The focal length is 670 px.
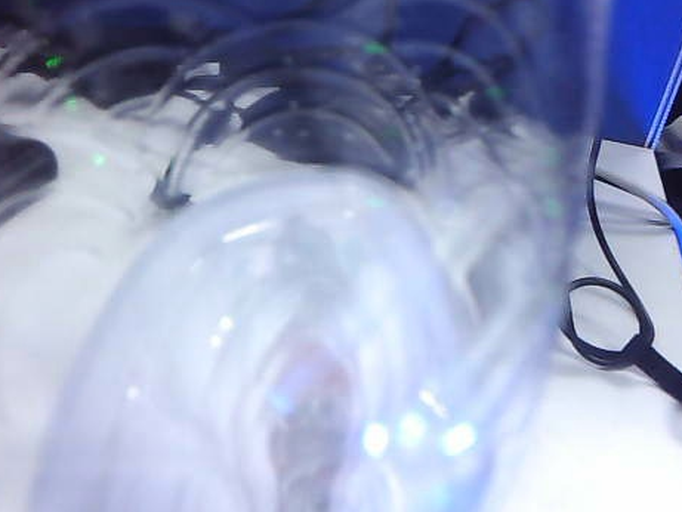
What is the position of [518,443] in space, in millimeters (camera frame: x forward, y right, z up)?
(230, 60, -63)

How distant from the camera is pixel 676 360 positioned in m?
0.264

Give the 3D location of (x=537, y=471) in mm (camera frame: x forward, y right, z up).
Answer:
(222, 64, -70)

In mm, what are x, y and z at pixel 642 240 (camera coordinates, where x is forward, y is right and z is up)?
(331, 151, 8)

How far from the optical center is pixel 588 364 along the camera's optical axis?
261 mm

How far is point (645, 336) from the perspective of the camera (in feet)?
0.875

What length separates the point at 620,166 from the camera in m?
0.387

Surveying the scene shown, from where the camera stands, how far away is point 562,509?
21.1 centimetres

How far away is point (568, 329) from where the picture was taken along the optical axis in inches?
10.68

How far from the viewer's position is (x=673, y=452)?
0.232m

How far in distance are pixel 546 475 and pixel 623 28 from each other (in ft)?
0.882

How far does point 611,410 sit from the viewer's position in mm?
245

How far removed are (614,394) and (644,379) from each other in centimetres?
1.7

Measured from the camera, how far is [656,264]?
31.6cm
